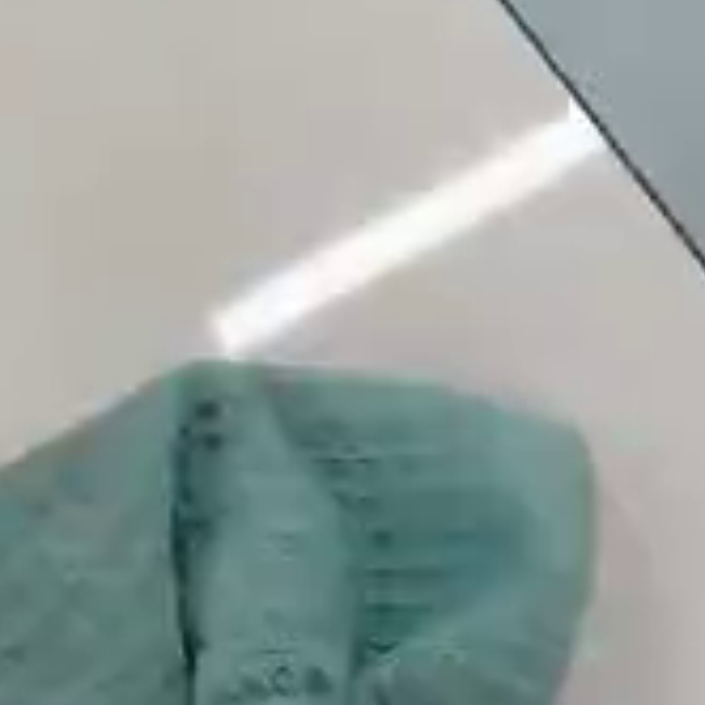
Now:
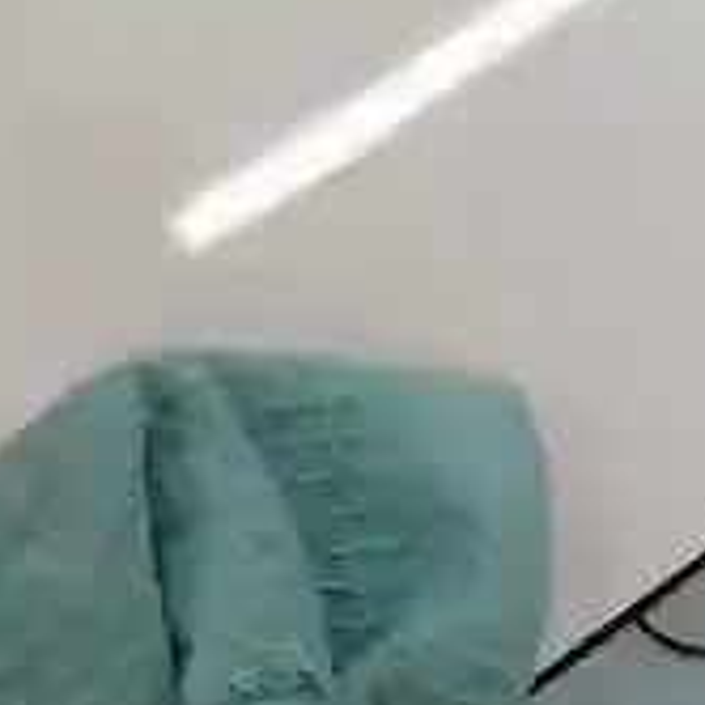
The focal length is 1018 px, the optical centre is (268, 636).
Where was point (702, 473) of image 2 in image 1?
out of view
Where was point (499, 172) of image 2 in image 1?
out of view
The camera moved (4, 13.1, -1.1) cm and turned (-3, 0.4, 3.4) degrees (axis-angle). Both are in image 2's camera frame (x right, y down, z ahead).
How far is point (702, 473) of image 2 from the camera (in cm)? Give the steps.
Same point in image 1: out of view, so can't triangulate
Depth by eye ≈ 21.6 cm
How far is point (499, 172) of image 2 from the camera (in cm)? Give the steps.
Same point in image 1: out of view, so can't triangulate
Depth by eye ≈ 22.5 cm
